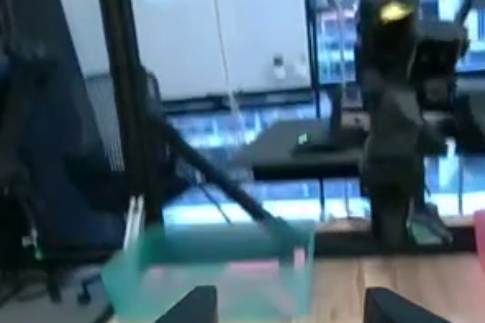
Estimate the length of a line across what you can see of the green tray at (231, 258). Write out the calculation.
Actual size ~ 24.4 cm
Opposite edges: (102, 274), (312, 271)
Apparent size = sqrt((312 - 102)**2 + (274 - 271)**2) = 210 px
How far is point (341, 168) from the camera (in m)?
1.14
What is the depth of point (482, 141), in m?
0.46
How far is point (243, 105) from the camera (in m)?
3.30
